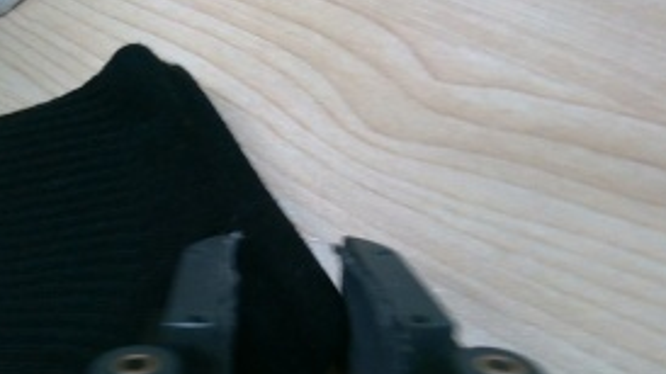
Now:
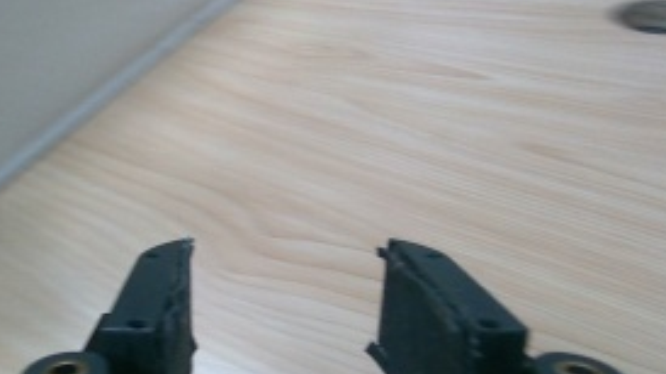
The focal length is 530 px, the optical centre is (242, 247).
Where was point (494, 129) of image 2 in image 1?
out of view
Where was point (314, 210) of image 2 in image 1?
[507, 39]
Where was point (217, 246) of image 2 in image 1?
[352, 91]
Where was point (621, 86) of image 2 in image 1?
out of view
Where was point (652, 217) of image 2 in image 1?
out of view
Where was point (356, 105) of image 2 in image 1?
out of view
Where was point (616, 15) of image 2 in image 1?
out of view
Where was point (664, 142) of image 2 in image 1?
out of view
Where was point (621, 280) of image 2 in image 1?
out of view
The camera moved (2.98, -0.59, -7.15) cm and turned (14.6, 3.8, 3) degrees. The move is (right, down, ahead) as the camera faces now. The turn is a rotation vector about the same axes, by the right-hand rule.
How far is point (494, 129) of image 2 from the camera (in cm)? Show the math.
In image 1: out of view, so can't triangulate
Estimated depth: about 25.5 cm
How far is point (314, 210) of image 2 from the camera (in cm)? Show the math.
In image 1: (507, 39)
Lens distortion: small
Corrected for the turn = (507, 39) rotated by (-14.6, -3.8, -3) degrees = (442, 176)
Disparity in x = 442 - 314 = 128 px
Pixels from centre = 442 - 242 = 200 px
Depth = (focal length * move right - pixels from centre * move ahead) / disparity = (530 * 2.98 - 200 * (-7.15)) / 128 = (1579.4 - (-1430)) / 128 = 3009.4 / 128 = 23.5 cm
